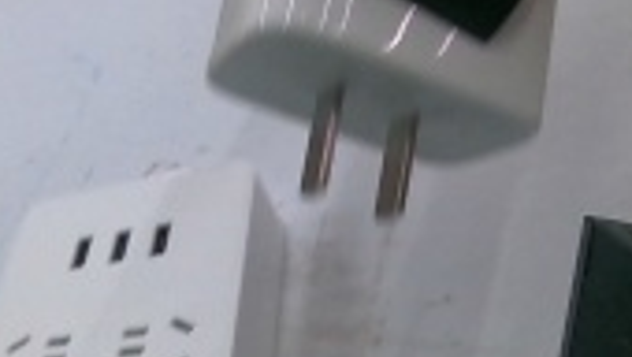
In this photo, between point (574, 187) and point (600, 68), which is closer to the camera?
point (574, 187)

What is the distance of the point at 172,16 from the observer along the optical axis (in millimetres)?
399

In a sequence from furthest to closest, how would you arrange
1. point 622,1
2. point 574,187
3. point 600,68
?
point 622,1 → point 600,68 → point 574,187

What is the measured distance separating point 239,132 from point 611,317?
0.229 meters

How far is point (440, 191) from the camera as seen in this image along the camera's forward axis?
0.267 meters

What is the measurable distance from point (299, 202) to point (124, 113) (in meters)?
0.112

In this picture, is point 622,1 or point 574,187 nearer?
point 574,187

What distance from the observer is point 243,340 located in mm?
215

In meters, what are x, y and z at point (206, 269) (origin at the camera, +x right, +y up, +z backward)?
(-0.032, -0.026, -0.228)

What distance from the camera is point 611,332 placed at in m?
0.103

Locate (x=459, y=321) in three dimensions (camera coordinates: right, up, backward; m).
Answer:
(0.039, -0.040, -0.229)

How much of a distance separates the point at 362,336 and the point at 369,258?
1.16 inches

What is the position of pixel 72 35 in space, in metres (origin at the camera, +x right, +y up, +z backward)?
(-0.129, 0.076, -0.421)

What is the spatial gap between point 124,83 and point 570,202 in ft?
0.686

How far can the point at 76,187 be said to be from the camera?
1.066 feet

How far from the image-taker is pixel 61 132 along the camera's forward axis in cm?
35.9

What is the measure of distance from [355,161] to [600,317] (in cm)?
18.4

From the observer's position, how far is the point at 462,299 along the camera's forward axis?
234mm

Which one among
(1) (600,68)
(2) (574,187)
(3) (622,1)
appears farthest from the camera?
(3) (622,1)

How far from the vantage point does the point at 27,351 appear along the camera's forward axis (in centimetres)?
22.4

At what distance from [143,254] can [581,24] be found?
0.574ft

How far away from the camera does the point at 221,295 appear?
0.721 feet
